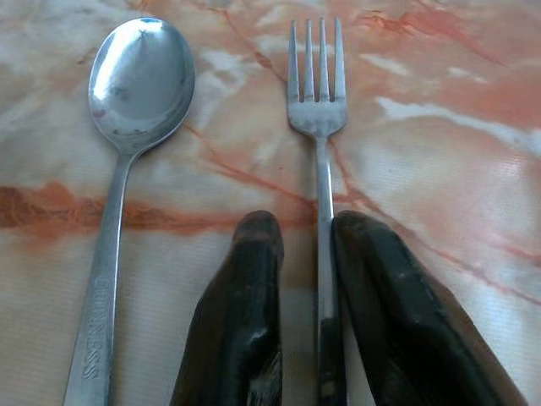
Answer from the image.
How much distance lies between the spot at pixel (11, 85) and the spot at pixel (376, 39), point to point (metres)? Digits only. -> 0.151
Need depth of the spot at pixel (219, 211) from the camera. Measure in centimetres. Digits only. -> 11.5
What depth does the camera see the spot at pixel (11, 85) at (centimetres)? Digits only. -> 13.4
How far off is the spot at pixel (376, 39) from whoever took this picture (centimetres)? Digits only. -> 14.8
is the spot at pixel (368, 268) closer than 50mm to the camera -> no
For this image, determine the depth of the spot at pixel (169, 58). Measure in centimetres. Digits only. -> 14.4
